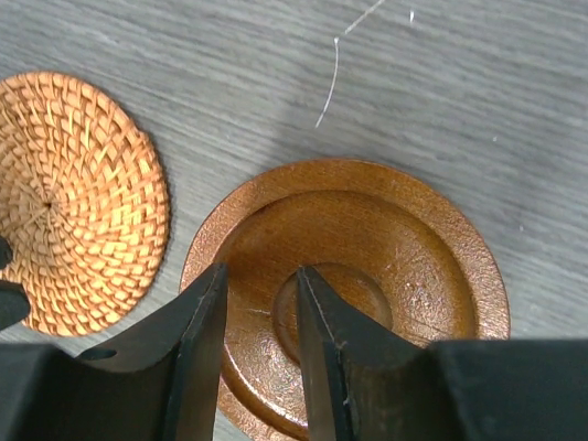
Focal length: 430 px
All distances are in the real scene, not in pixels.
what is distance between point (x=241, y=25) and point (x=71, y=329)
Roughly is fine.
137 mm.

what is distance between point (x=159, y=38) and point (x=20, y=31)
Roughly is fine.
61 mm.

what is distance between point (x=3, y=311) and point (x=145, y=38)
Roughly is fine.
109 mm.

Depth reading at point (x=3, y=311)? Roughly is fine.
144 mm.

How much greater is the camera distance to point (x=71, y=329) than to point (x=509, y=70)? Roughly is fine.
42 mm.

